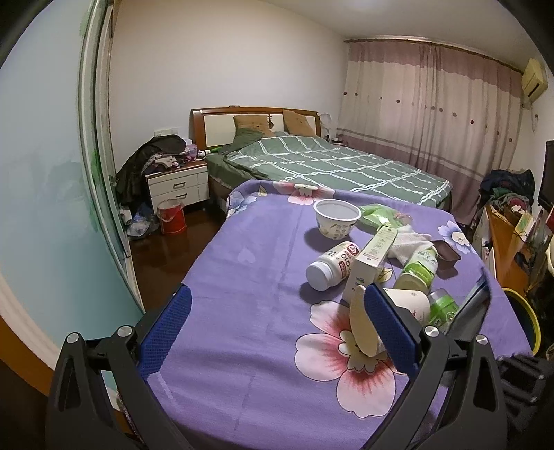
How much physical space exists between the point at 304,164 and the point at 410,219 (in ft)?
4.250

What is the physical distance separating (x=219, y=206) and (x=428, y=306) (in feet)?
6.250

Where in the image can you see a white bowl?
[334,216]

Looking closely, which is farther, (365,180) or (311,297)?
(365,180)

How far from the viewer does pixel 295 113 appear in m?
2.540

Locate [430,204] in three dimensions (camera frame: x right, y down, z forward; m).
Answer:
(0.929, -0.140, 1.021)

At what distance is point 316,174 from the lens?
1.389 metres

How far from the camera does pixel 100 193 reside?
3.088 ft

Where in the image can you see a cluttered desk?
[509,242]

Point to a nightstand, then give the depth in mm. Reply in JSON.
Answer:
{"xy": [178, 185], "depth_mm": 1738}

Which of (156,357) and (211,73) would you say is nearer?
(156,357)

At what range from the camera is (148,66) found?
134.5 cm

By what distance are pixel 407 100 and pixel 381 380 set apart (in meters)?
3.400

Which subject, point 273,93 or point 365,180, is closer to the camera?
point 365,180

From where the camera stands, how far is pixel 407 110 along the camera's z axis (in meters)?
2.298

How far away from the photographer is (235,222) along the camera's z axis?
439mm

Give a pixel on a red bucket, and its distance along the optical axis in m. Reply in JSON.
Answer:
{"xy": [171, 217], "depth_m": 1.611}

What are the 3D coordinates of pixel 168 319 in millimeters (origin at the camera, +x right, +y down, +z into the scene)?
(-47, 41, 80)

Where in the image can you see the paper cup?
(411,305)

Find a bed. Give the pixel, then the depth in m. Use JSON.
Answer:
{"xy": [329, 166], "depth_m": 1.627}

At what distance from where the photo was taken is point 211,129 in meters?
2.019

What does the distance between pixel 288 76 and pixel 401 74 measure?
1714 millimetres

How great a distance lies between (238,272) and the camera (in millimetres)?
311
